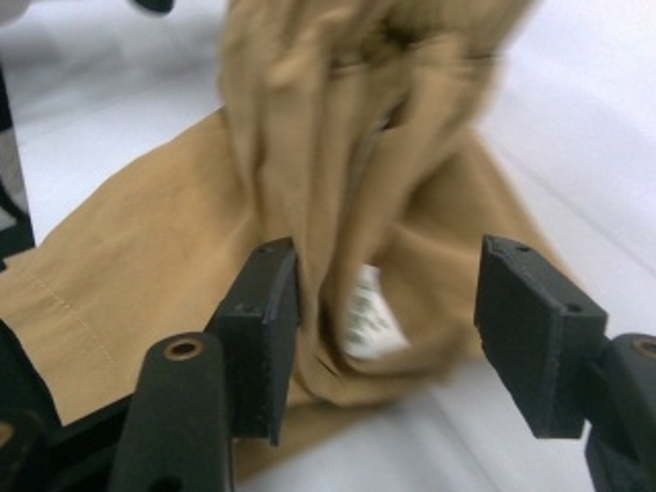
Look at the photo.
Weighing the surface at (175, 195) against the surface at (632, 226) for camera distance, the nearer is the surface at (632, 226).
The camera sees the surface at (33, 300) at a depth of 17 cm.
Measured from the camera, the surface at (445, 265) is 15 cm away.
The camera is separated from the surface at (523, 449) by 13 cm.
